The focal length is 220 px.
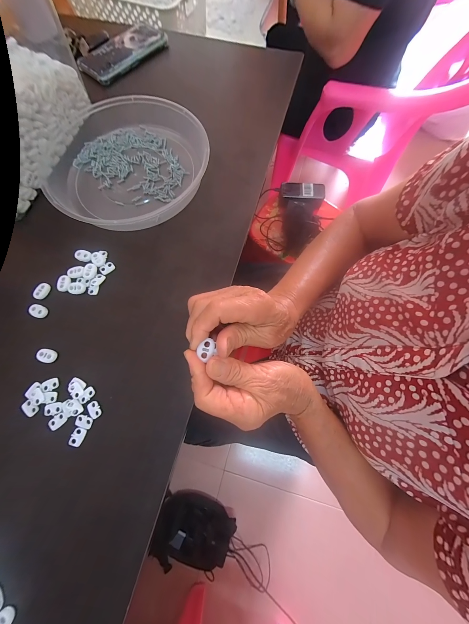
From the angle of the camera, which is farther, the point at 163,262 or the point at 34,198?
the point at 34,198

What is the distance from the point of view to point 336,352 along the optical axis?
25.6 cm

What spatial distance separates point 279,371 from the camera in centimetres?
20.4

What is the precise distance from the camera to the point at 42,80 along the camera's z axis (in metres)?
0.311

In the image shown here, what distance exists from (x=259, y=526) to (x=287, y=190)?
4.110 feet

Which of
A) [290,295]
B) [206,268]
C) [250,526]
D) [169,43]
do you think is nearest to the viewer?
[290,295]

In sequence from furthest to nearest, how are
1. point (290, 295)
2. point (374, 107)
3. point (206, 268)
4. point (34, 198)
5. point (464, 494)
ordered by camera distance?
1. point (374, 107)
2. point (34, 198)
3. point (206, 268)
4. point (290, 295)
5. point (464, 494)

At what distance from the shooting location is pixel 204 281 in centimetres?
30.0

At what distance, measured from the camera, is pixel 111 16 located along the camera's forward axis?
53.5 centimetres

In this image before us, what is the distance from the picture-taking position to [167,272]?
0.303 metres

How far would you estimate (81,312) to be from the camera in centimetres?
29.2

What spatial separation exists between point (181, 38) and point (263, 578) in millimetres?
1538

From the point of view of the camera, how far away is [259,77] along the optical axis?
39.7cm

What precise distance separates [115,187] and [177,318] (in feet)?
0.772

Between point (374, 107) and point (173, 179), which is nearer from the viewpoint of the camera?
point (173, 179)

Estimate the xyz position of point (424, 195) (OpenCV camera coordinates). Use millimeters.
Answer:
(171, -105, 201)

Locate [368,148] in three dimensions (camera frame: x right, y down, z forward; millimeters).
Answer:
(506, -617, 843)

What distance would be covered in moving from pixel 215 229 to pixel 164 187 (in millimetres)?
109

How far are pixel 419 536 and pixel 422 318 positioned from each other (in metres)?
0.208

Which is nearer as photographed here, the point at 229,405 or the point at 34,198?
the point at 229,405

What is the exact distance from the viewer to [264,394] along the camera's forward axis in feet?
0.624

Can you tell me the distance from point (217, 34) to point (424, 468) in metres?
1.053

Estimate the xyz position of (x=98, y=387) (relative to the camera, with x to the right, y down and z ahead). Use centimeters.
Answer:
(-16.2, 9.0, 26.5)
